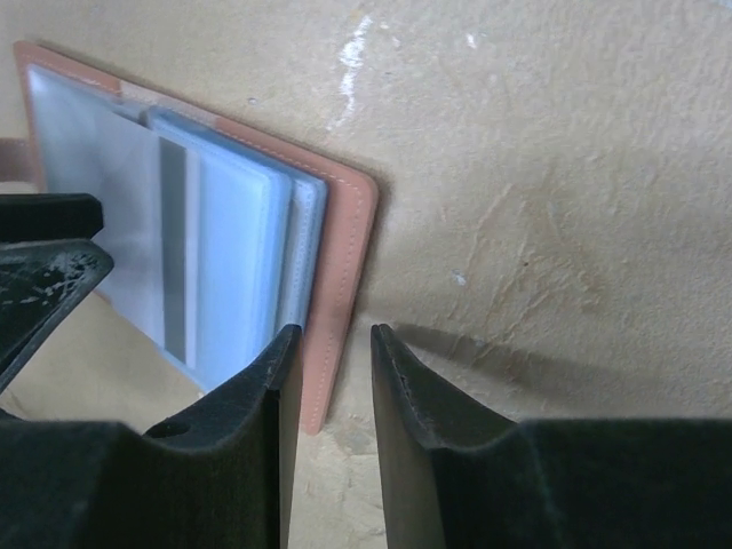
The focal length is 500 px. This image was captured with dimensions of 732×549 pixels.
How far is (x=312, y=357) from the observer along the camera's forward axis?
0.17m

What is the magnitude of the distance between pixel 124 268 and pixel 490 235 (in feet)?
0.46

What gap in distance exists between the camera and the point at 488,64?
11.2 centimetres

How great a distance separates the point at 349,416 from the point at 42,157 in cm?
16.4

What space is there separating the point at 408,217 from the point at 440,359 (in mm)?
44

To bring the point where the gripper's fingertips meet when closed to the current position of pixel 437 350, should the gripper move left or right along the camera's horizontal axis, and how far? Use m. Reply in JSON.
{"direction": "right", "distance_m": 0.030}

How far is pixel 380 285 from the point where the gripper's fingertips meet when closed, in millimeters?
20

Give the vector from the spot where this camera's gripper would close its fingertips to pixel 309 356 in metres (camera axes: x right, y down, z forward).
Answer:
(-0.011, 0.011, 0.023)

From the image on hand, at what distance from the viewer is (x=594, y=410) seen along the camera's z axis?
0.13 meters

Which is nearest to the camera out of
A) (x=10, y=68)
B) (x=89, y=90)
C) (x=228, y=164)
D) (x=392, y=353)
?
(x=392, y=353)

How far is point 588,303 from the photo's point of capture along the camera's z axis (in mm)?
122

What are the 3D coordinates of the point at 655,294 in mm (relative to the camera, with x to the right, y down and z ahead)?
(65, 5, 114)

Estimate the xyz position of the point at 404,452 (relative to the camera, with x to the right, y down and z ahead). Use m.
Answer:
(0.005, 0.026, 0.072)

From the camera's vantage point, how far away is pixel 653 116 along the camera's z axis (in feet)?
0.33

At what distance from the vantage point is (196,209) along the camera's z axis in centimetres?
15.4

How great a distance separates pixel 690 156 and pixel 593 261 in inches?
1.13

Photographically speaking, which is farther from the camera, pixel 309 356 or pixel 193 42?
pixel 309 356

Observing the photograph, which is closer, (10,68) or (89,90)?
(89,90)

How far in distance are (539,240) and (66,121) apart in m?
0.17

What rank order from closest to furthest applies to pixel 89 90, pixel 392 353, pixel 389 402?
pixel 389 402, pixel 392 353, pixel 89 90

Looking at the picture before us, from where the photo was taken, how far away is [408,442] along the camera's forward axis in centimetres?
6.8

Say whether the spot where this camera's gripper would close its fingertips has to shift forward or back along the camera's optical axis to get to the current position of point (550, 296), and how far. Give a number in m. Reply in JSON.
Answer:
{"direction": "back", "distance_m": 0.023}

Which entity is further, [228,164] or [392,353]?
[228,164]

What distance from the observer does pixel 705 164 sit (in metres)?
0.10

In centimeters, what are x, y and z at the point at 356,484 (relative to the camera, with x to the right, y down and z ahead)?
(-0.4, 8.2, 19.3)

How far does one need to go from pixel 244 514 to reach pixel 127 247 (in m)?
0.15

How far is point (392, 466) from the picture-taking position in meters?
0.09
